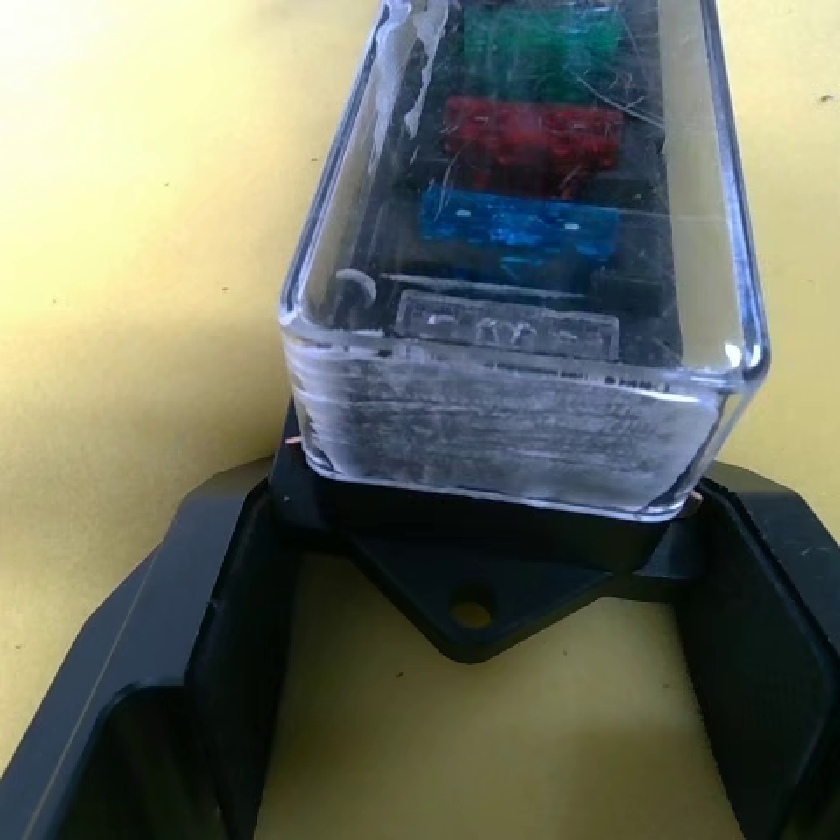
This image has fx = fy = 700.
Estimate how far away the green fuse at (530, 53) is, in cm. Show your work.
Physical size ≈ 1.9 cm
Edge pixels: (463, 52), (614, 55)
Size in the image = √((614 − 463)² + (55 − 52)²) = 151 px
Depth = focal length × physical size ÷ size in the image = 700 × 1.9 ÷ 151 = 8.8 cm
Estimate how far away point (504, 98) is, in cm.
8.5
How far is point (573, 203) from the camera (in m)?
0.074
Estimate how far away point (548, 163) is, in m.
0.079
